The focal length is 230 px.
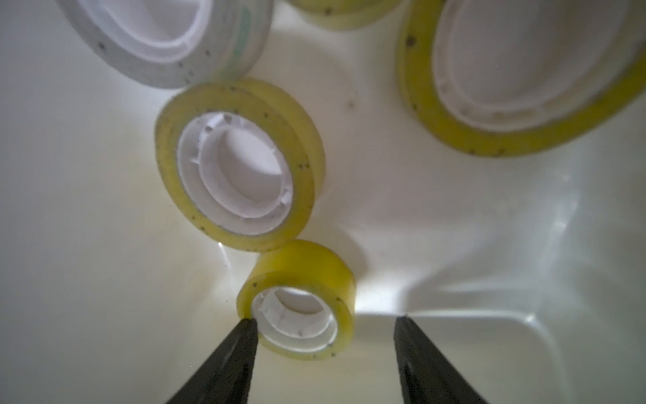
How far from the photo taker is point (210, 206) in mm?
75

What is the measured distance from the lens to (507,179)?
0.071 metres

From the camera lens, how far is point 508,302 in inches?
3.57

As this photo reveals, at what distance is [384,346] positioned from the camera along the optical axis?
0.368ft

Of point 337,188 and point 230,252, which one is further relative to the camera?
point 230,252

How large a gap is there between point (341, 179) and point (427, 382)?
64 millimetres

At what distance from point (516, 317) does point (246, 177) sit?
11.8cm

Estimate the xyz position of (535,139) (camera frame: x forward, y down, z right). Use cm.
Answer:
(5.1, -1.3, 4.8)

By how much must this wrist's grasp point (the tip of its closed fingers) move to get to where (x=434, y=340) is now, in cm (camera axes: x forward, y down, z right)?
(0.3, 0.6, 4.8)

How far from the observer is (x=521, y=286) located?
0.087m

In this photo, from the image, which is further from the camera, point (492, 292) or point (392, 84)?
point (492, 292)

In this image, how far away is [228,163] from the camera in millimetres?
78

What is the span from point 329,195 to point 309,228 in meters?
0.016

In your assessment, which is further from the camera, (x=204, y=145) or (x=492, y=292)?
(x=492, y=292)

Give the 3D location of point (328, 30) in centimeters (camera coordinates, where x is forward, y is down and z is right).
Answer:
(6.1, -4.3, 0.2)

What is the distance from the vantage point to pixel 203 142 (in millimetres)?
68

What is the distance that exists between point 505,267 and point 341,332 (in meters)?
0.066

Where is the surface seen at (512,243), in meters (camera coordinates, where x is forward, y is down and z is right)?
(0.080, 0.014, 0.067)

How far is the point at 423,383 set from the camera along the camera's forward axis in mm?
71

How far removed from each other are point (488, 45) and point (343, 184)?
0.053 metres

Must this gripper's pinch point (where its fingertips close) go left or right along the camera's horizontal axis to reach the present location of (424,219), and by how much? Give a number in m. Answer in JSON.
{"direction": "right", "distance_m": 0.036}

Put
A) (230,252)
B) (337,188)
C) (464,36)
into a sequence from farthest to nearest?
(230,252) > (337,188) > (464,36)

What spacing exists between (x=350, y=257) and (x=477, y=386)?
6.5 centimetres

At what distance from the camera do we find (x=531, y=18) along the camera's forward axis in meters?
0.055

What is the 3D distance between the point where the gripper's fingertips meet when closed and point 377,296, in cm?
2.7

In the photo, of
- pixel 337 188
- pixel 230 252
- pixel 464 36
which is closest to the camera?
pixel 464 36
